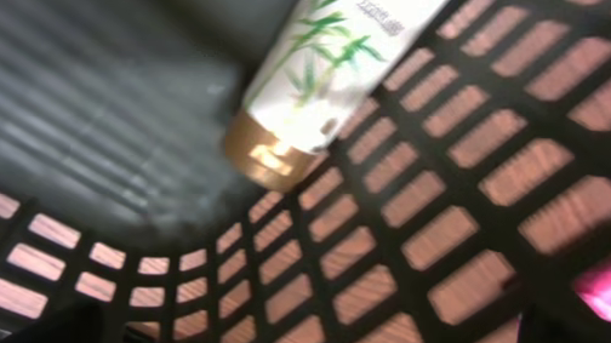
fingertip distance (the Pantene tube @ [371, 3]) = 5 inches.
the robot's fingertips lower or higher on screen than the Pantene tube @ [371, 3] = Lower.
